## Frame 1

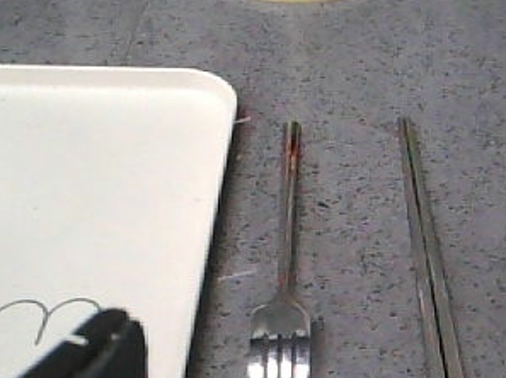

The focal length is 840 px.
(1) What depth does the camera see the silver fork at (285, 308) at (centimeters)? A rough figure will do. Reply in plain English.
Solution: Estimated at 34 centimetres.
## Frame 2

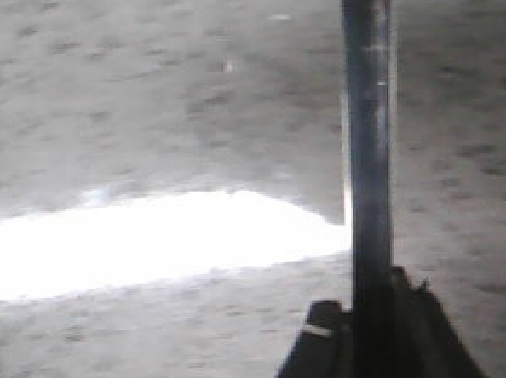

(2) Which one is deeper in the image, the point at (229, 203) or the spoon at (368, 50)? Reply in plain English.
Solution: It would be the point at (229, 203).
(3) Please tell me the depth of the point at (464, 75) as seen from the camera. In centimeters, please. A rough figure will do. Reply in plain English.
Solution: I'd estimate 18 centimetres.
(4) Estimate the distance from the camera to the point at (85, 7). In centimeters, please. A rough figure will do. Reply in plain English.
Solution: I'd estimate 19 centimetres.
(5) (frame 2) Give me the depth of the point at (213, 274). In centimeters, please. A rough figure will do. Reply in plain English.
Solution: The camera is 20 centimetres from the point at (213, 274).
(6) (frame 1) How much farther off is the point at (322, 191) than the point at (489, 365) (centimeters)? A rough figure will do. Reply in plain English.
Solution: Roughly 8 centimetres.
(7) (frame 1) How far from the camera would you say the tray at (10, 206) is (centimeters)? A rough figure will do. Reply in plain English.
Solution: I'd say 41 centimetres.
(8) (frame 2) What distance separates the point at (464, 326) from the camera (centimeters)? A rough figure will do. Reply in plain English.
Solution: That's 20 centimetres.
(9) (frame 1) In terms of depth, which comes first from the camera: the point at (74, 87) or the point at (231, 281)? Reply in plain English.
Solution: The point at (231, 281).
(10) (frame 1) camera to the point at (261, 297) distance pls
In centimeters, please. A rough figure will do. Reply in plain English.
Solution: 36 centimetres, roughly.
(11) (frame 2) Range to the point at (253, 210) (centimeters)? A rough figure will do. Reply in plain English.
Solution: Estimated at 20 centimetres.
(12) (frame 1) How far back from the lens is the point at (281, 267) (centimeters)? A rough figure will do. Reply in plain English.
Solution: I'd say 36 centimetres.
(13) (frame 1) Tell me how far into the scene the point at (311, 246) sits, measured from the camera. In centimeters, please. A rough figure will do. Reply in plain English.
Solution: The depth is 38 centimetres.
